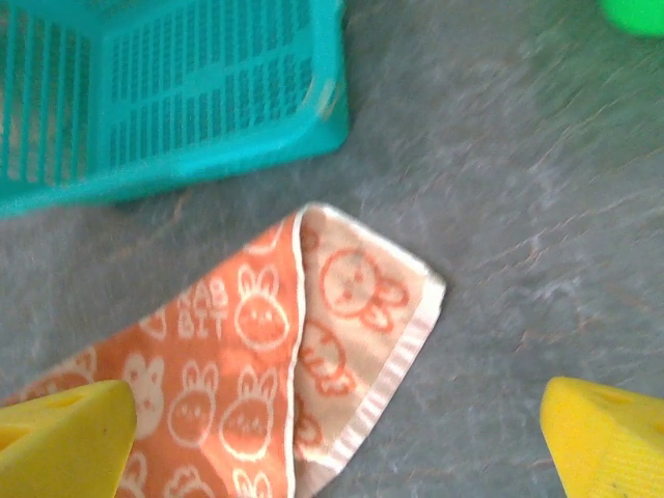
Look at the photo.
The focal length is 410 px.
The separation between the fingertips and the towel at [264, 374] measures 23 cm.
